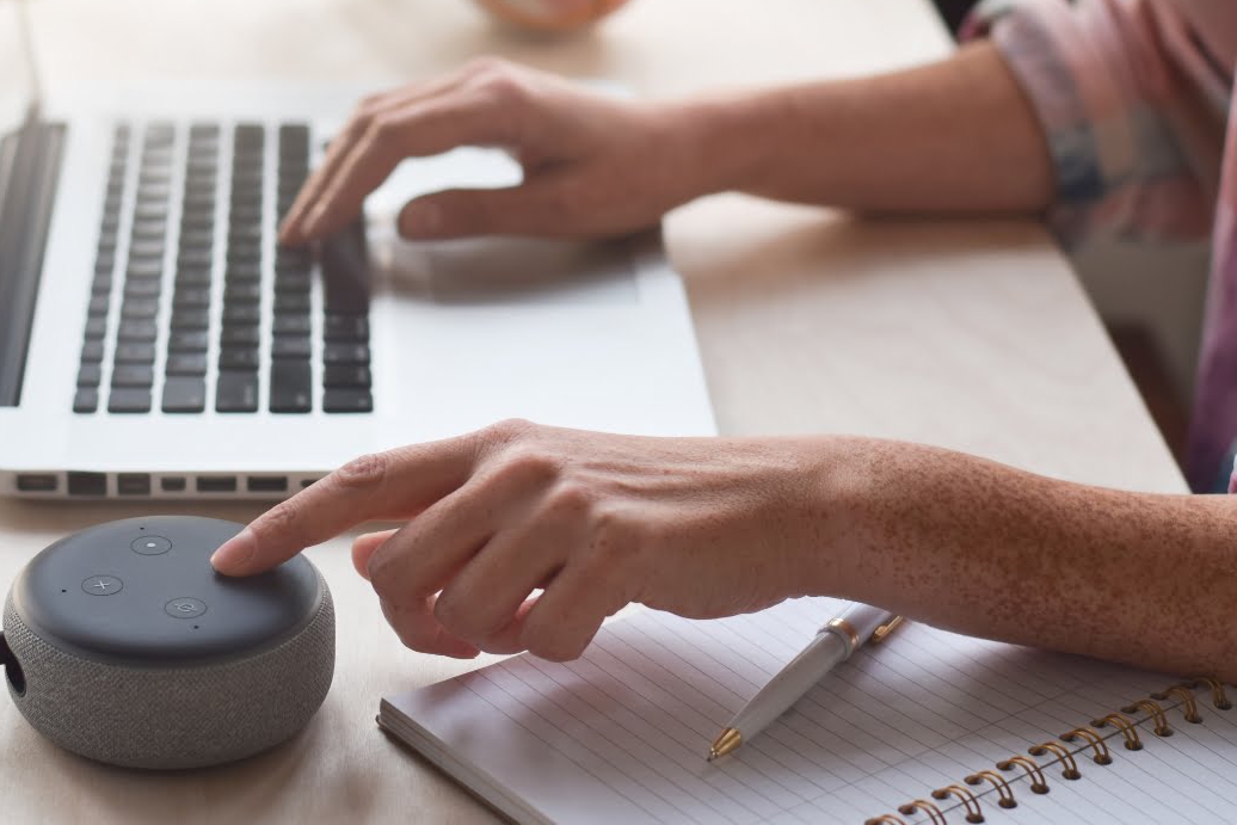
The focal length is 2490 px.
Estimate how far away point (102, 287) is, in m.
1.595
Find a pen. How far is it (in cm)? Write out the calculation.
Position in the image: (805, 672)
Edge pixels: (706, 759), (880, 609)
Apparent span = √((880 - 706)² + (759 - 609)²) = 230 px
Real span ≈ 12.2 cm
Depth = focal length · real span / apparent span = 2490 · 12.2 / 230 = 132.1 cm
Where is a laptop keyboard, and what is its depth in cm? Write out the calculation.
Position in the image: (220, 284)
Edge pixels: (142, 127), (285, 413)
Apparent span = √((285 - 142)² + (413 - 127)²) = 320 px
Real span ≈ 20.6 cm
Depth = focal length · real span / apparent span = 2490 · 20.6 / 320 = 160.3 cm
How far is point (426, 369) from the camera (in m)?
1.554
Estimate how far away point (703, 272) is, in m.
1.757
